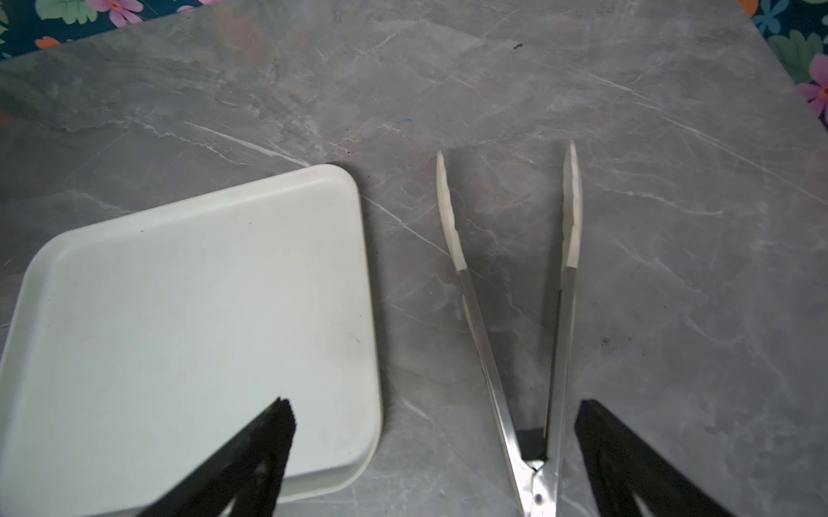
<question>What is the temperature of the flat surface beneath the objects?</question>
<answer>The photo cannot show that.</answer>
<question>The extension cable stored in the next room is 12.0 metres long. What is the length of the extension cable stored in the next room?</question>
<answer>The extension cable is 12.0 metres long.</answer>
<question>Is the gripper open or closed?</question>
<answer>The gripper is open.</answer>
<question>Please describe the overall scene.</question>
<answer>An empty white tray and a pair of metal tongs with pale tips rest on a grey, marble-patterned surface. Colourful floral material is visible in the upper corners, and two dark, blurred gripper fingers appear at the bottom of the view.</answer>
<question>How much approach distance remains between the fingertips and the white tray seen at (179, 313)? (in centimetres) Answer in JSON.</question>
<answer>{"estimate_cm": 12.8}</answer>
